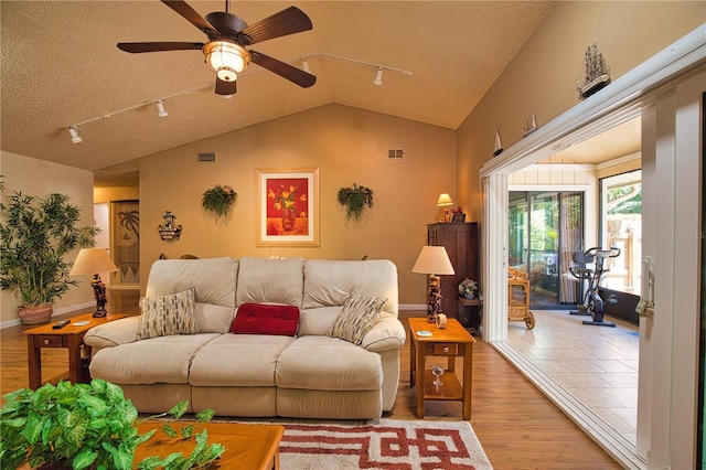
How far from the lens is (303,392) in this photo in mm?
2234

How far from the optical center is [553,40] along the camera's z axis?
251cm

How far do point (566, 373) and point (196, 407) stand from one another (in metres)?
3.27

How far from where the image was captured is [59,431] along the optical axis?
0.91 metres

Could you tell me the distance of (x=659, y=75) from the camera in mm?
1516

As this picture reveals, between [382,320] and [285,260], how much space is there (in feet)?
3.61

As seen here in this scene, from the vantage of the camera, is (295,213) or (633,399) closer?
(633,399)

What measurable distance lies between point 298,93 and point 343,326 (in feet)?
13.0

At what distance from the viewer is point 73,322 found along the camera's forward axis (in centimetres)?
274

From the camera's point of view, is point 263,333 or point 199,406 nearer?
point 199,406

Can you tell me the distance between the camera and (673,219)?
61.3 inches

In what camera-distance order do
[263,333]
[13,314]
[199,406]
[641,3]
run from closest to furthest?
[641,3], [199,406], [263,333], [13,314]

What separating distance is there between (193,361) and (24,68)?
11.5 ft

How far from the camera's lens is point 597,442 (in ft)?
6.70

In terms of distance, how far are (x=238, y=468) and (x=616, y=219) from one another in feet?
21.7

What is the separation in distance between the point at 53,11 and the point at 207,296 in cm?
277

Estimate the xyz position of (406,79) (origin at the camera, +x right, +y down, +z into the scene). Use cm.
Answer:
(72, -208, 425)

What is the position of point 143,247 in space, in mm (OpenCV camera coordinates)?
(-3917, 238, 5934)

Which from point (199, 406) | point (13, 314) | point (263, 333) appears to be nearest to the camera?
point (199, 406)

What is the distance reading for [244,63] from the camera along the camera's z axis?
205cm

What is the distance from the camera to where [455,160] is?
219 inches

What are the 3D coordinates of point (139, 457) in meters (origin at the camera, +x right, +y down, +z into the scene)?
(-0.88, 0.92, 1.30)

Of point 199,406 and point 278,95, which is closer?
point 199,406
